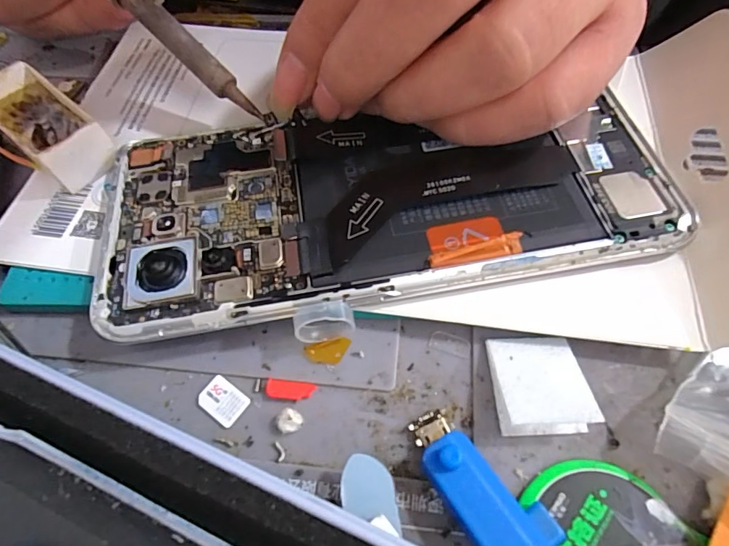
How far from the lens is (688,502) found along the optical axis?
99 mm

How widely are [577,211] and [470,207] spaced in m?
0.029

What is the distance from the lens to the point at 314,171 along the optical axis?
13.7cm

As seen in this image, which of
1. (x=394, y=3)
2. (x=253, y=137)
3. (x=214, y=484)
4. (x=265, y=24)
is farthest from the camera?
(x=265, y=24)

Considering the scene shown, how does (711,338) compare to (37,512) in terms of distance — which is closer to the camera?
(37,512)

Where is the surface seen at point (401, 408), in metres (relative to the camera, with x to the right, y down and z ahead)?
(0.010, 0.035, 0.113)

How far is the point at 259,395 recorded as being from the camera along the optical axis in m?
0.117

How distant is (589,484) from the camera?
0.100 meters

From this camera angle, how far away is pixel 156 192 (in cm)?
13.7

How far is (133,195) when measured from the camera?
0.450 feet

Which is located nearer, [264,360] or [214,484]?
[214,484]

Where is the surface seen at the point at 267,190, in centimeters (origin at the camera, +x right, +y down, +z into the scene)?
(-3.0, -2.5, 13.5)

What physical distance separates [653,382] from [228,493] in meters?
0.104

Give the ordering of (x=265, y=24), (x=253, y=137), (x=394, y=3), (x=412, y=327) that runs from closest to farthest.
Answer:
(x=394, y=3)
(x=412, y=327)
(x=253, y=137)
(x=265, y=24)

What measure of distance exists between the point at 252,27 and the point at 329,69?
102 millimetres

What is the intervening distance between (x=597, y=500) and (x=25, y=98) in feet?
0.695

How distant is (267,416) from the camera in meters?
0.114

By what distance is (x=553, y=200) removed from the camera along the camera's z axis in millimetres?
124

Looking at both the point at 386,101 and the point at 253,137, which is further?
the point at 253,137

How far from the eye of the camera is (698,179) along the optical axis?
130 millimetres

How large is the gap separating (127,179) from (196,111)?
0.040 metres

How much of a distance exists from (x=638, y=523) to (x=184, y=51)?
17.8cm

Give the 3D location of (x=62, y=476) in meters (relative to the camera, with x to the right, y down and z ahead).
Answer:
(-0.059, 0.039, 0.085)
